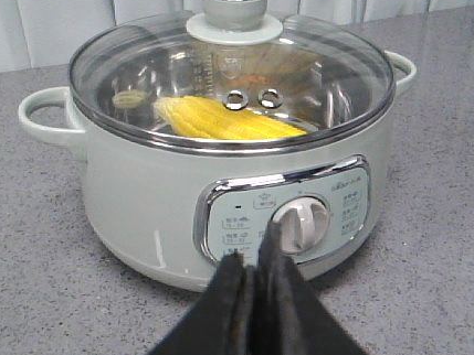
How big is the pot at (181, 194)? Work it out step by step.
Actual span ≈ 25.1 cm
Edges: (70, 63), (378, 217)
Span in pixels = √((378 − 70)² + (217 − 63)²) = 344 px
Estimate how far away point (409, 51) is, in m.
0.81
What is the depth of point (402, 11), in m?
0.95
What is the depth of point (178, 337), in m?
0.08
